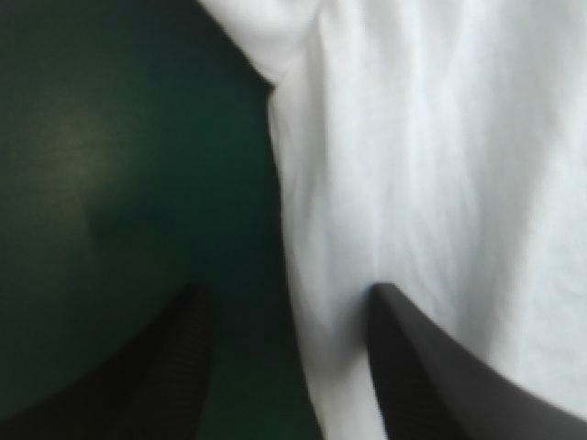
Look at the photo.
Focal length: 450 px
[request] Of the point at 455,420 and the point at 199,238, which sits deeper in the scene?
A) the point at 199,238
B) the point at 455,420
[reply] A
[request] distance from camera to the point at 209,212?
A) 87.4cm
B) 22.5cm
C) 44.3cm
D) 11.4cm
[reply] D
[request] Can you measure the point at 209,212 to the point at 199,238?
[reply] 0.8cm
